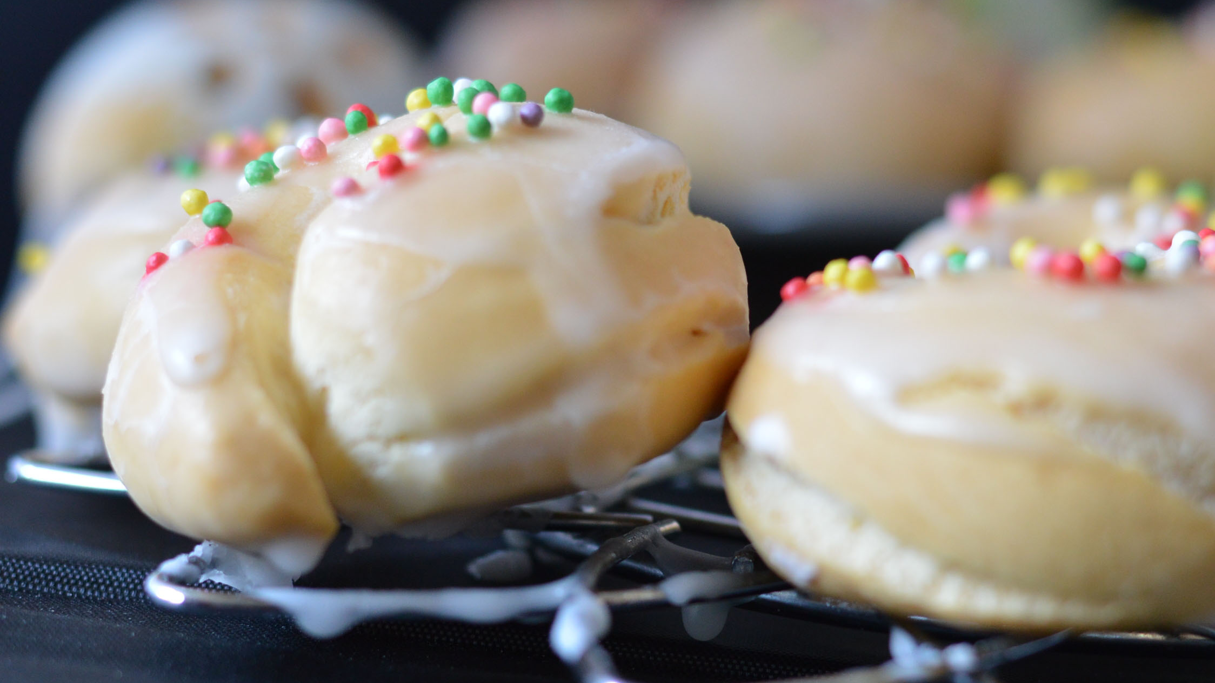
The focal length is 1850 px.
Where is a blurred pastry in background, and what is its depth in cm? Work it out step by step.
Location: (200, 79)
Edge pixels: (21, 143), (382, 14)
Apparent size = sqrt((382 - 21)**2 + (143 - 14)**2) = 383 px
Real size ~ 6.3 cm
Depth = focal length * real size / apparent size = 1850 * 6.3 / 383 = 30.4 cm
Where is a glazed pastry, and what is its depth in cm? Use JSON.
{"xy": [1093, 434], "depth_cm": 14.7}
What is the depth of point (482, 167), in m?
0.160
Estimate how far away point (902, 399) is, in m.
0.150
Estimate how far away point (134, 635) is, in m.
0.165
